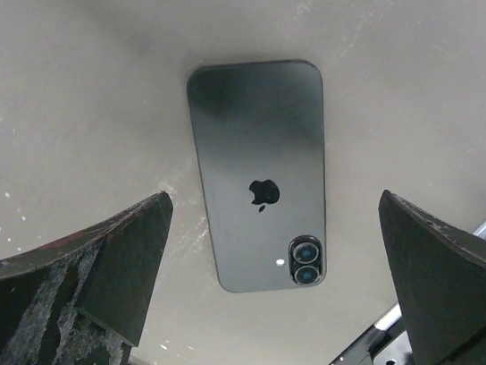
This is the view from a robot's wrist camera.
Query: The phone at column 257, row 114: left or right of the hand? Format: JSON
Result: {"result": "left"}
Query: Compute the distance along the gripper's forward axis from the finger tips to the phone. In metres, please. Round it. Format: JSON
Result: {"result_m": 0.06}
